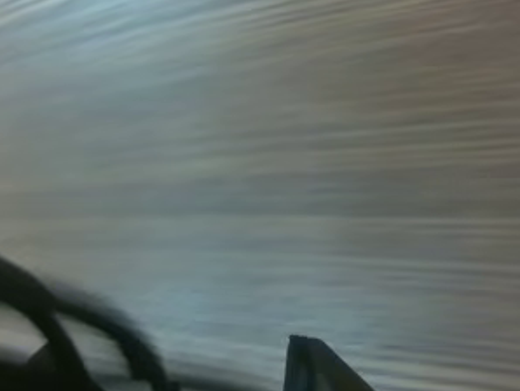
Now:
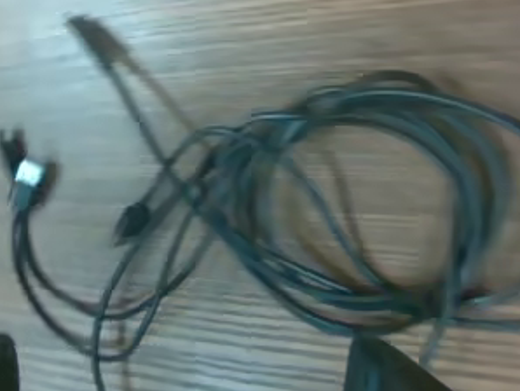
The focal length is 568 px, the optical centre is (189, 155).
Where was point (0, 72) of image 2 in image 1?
out of view
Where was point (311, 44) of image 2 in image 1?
out of view
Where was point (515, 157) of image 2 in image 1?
out of view
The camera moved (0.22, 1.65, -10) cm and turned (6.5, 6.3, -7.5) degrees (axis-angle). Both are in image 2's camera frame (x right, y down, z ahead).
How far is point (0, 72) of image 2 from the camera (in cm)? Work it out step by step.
In image 1: out of view, so can't triangulate
Depth ~ 31.7 cm
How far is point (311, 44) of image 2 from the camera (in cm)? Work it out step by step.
In image 1: out of view, so can't triangulate
Depth ~ 23.8 cm
